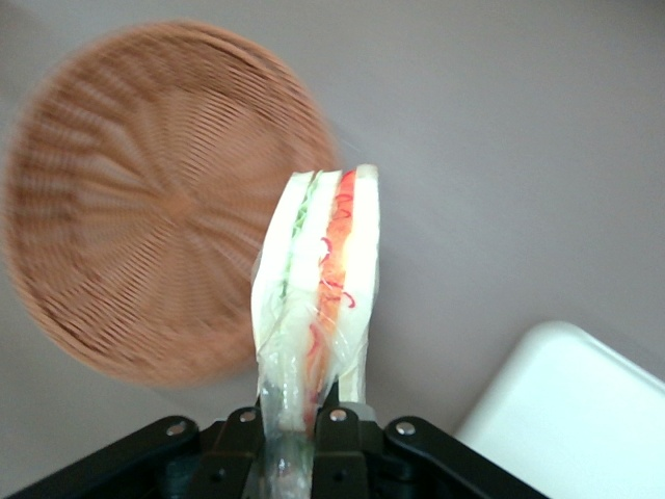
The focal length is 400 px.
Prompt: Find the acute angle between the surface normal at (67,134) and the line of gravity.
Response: 54°

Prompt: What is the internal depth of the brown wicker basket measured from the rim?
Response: 47 millimetres

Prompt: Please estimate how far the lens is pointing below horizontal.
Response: 83°

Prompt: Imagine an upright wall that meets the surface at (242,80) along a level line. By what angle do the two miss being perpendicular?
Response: 60°

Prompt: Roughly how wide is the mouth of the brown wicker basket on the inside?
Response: 274 millimetres

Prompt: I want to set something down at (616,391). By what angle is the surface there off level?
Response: 0°

